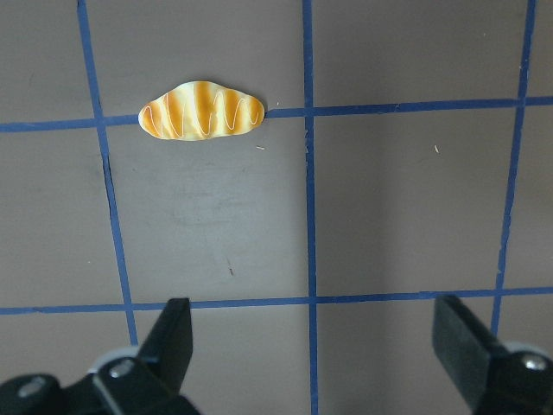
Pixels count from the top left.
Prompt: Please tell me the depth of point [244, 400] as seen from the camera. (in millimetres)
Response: 573 mm

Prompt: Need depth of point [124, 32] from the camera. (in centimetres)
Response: 43.9 cm

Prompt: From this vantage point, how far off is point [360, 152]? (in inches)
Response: 18.8 in

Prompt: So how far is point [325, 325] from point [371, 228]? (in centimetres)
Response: 14.7 cm

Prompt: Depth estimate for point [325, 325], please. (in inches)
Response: 21.3 in

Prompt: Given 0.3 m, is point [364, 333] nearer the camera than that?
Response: no

